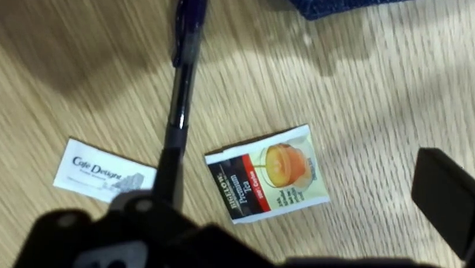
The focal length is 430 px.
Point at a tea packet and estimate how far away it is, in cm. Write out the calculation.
Position in the image: (266, 173)
Edge pixels: (220, 191), (317, 163)
Size in the image = √((317 - 220)² + (191 - 163)²) = 101 px
Physical size ≈ 6.2 cm
Depth = focal length · physical size / size in the image = 430 · 6.2 / 101 = 26.4 cm
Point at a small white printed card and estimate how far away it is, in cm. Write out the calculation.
Position in the image: (97, 173)
Edge pixels: (61, 161), (137, 189)
Size in the image = √((137 - 61)² + (189 - 161)²) = 81 px
Physical size ≈ 4.9 cm
Depth = focal length · physical size / size in the image = 430 · 4.9 / 81 = 26.0 cm
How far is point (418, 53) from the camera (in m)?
0.23
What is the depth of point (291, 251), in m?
0.29
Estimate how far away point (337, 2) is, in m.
0.21
